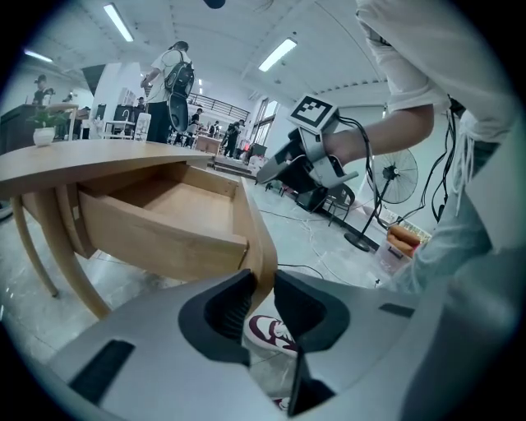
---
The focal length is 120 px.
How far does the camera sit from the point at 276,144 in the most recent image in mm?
about 4013 millimeters

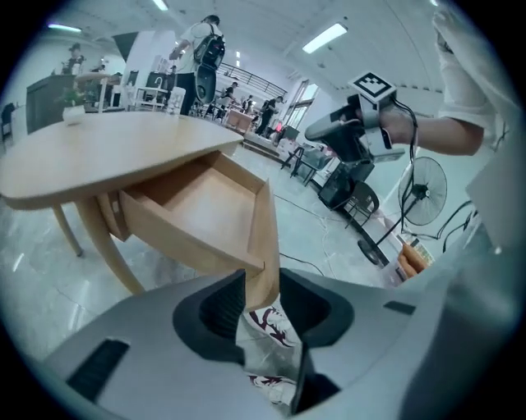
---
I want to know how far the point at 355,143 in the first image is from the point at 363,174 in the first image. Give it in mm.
about 2412 millimeters

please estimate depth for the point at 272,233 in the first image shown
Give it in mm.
about 990 millimeters

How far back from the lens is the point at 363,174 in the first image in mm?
about 1832 millimeters

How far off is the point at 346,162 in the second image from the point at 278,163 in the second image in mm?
about 2985 millimeters

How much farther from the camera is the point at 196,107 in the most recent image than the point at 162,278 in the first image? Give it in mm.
2230 millimeters

